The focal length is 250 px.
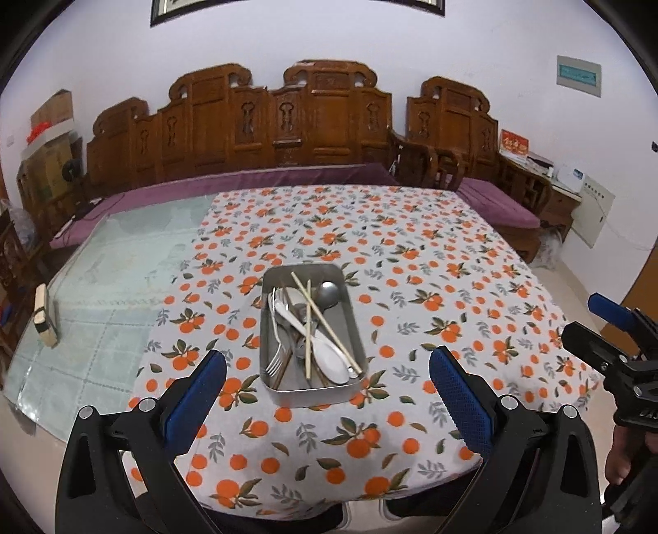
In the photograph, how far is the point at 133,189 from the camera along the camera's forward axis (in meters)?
1.208

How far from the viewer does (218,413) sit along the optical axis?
264 millimetres

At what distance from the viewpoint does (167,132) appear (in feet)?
3.623

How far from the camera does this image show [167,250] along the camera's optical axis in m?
0.521

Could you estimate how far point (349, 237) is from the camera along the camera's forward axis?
561 millimetres

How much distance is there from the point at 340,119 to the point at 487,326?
1303 millimetres

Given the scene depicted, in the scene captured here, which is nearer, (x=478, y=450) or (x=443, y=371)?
(x=478, y=450)

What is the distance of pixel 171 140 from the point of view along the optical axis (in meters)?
1.133

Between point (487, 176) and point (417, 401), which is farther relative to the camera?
point (487, 176)

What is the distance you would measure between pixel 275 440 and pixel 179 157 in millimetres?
1555

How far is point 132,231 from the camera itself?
23.69 inches

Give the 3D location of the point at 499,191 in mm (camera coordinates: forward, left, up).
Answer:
(1230, -1047, 542)

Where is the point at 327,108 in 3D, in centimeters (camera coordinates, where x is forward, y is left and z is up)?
(117.6, 0.9, 95.2)

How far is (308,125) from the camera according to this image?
3.982ft

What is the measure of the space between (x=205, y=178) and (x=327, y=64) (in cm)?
94.3

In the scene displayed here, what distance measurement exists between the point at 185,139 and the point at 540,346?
69.36 inches

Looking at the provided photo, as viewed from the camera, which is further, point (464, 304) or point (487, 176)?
point (487, 176)

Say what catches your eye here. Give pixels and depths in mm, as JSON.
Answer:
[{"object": "carved wooden bench", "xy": [279, 123], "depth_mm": 1193}, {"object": "orange-print tablecloth", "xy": [431, 263], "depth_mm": 504}, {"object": "purple cushion", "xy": [255, 178], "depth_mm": 1161}, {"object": "white spoon", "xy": [325, 353], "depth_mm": 306}, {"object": "dark metal spoon", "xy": [327, 292], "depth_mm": 409}, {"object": "metal fork", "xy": [276, 349], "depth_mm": 339}]
